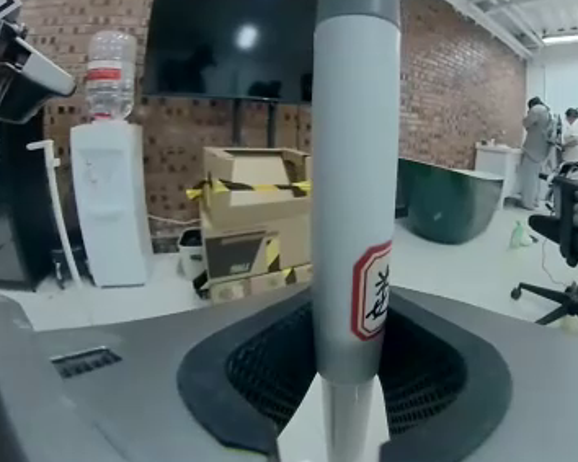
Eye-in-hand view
Check whether the distance from the camera to pixel 493,193 exceeds 0.9m. (yes/no)

yes

Depth estimate for pixel 164,133, please.

1.58m.

Is pixel 232,84 farther from the camera than pixel 448,118? (yes/no)

no

At what distance from the camera does pixel 168,17 appear?

Roughly 0.95m.

How much is the distance from pixel 466,136 to pixel 448,118?

approx 0.53m

